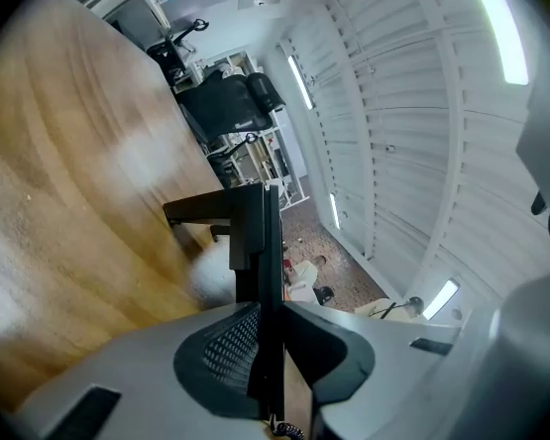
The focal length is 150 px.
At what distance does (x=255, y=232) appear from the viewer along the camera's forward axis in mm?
118

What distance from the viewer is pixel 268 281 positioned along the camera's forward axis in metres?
0.110

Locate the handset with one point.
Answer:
[260,259]

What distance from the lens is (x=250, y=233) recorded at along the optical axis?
119 mm

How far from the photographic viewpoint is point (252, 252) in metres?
0.117

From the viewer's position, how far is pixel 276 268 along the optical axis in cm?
11.2

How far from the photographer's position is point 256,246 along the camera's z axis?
11.7cm
